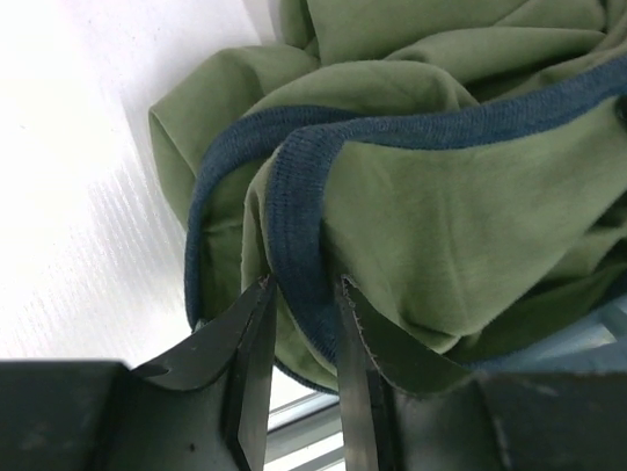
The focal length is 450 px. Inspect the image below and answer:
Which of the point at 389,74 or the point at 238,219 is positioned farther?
the point at 238,219

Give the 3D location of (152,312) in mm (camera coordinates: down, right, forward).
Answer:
(35, -73, 204)

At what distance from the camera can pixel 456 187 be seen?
0.477 ft

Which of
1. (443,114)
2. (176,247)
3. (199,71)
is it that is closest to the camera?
(443,114)

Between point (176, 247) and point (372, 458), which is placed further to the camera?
point (176, 247)

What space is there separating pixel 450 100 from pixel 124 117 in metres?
0.127

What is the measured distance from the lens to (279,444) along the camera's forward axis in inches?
9.54

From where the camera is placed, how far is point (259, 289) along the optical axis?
0.420 ft

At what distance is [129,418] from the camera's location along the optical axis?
0.039 meters

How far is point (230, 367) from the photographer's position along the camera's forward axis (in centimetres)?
7.7

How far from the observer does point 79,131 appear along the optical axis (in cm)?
17.8

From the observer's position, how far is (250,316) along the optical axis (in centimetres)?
10.6

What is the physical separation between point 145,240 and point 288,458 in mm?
141

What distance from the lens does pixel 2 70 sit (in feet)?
0.541

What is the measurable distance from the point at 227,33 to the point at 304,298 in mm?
117

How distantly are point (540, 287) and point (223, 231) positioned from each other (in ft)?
0.428

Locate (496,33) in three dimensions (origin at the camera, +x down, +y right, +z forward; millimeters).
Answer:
(-70, 63, 155)

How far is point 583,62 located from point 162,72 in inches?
6.14

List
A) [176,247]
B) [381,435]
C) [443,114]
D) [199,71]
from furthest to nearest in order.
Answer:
[176,247], [199,71], [443,114], [381,435]

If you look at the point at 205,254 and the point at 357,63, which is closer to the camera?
the point at 357,63

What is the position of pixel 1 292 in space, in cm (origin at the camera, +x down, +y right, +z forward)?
(2.4, -13.0, 18.3)

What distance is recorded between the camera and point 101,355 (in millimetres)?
202

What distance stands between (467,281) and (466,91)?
63mm
